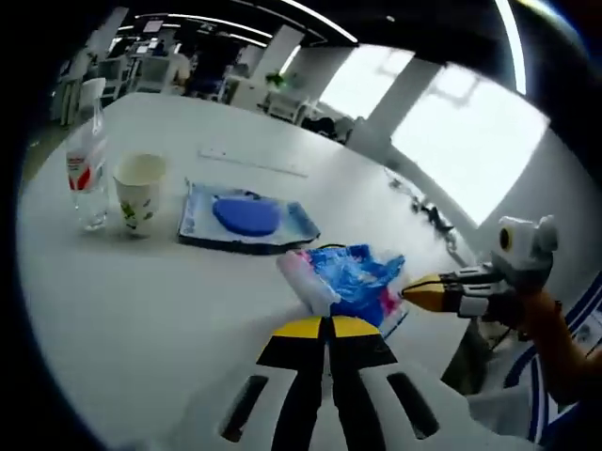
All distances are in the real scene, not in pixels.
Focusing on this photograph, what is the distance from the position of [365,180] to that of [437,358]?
0.716 metres

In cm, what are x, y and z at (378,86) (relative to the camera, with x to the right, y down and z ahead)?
(98.4, -247.2, 265.8)

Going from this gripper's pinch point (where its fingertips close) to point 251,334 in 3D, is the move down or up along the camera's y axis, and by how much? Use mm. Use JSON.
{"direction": "down", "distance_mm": 57}

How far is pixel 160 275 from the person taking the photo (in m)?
0.161

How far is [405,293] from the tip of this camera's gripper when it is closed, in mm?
125

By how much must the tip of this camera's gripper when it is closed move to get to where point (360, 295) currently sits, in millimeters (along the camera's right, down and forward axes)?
(35, 1, 30)

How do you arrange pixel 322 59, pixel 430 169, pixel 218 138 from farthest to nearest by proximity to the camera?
pixel 322 59
pixel 430 169
pixel 218 138

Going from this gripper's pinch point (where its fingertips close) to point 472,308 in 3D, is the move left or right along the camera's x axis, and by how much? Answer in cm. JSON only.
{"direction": "right", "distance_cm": 15.5}

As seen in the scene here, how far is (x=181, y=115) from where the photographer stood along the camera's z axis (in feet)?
1.462

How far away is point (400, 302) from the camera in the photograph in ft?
0.691

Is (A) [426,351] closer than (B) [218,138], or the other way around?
(A) [426,351]

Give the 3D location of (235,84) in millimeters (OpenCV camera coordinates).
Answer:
(-1227, -2121, 2097)

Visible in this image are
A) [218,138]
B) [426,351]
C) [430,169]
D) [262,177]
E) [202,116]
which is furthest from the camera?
[430,169]

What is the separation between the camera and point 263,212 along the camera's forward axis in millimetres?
313

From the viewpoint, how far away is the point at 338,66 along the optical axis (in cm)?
330.7

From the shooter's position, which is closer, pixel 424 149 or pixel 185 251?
pixel 185 251

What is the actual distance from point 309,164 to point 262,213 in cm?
36.4

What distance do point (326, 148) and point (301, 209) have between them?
66.3 cm

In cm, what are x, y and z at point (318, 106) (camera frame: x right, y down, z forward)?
(-5.2, -251.6, 346.7)

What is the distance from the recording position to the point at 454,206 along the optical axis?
1.938 m

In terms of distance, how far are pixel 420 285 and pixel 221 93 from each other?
304.3 cm

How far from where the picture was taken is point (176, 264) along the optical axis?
183 millimetres

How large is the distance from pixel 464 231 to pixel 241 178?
91.50 inches

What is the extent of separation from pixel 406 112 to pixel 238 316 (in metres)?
3.088

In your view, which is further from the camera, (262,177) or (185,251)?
(262,177)

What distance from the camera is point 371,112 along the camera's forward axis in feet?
9.104

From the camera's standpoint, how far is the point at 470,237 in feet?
5.886
